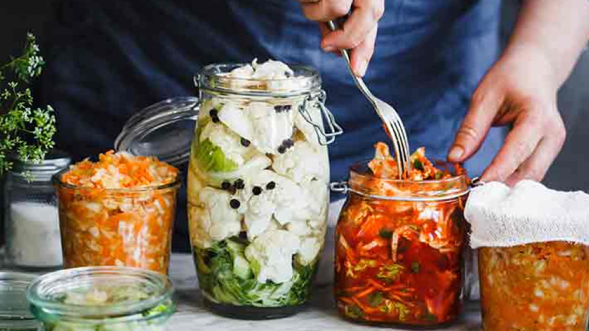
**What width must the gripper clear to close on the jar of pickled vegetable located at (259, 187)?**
Approximately 11.1 centimetres.

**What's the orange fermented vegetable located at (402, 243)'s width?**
Approximately 10.2 centimetres.

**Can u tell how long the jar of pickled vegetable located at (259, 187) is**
Approximately 20.5 centimetres.

